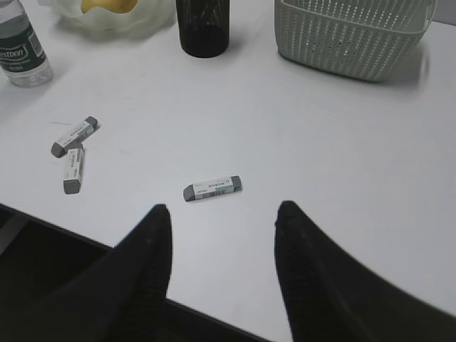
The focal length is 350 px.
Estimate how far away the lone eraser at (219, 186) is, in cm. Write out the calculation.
Real size ≈ 6.4 cm
Edges: (183, 195), (241, 182)
Apparent size = sqrt((241 - 183)^2 + (195 - 182)^2) = 59 px
Depth = focal length * real size / apparent size = 350 * 6.4 / 59 = 38.0 cm
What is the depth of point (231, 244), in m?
0.352
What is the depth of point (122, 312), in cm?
6.6
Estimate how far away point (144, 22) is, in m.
0.549
